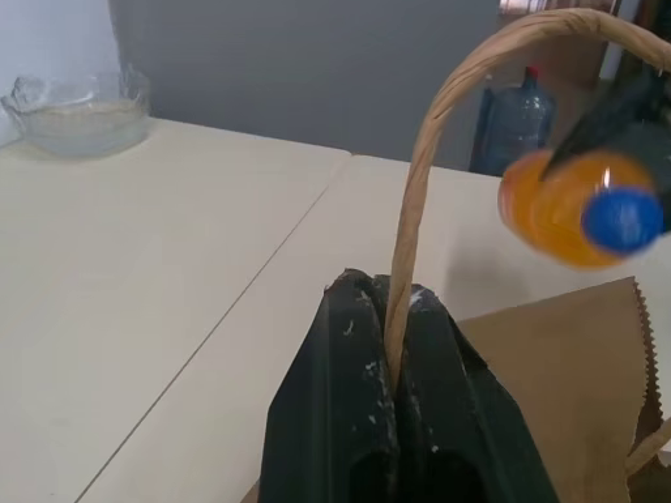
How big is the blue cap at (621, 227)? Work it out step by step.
True size: about 3.0 cm
Edges: (619, 253), (625, 187)
Size in pixels = sqrt((625 - 619)^2 + (253 - 187)^2) = 66 px
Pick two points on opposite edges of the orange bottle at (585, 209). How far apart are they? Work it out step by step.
True size: about 7.8 cm
Edges: (499, 209), (661, 209)
Size in pixels = 661 - 499 = 162 px
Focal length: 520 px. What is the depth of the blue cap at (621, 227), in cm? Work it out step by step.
Depth = focal length * true size / size in pixels = 520 * 3.0 / 66 = 23.6 cm
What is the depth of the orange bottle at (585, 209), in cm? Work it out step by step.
Depth = focal length * true size / size in pixels = 520 * 7.8 / 162 = 25.0 cm
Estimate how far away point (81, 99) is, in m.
0.665
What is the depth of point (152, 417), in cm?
29.8
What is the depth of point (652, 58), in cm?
7.3
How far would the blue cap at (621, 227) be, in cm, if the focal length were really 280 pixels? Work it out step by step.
Depth = focal length * true size / size in pixels = 280 * 3.0 / 66 = 12.7 cm
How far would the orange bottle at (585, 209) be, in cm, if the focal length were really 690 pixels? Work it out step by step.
Depth = focal length * true size / size in pixels = 690 * 7.8 / 162 = 33.2 cm
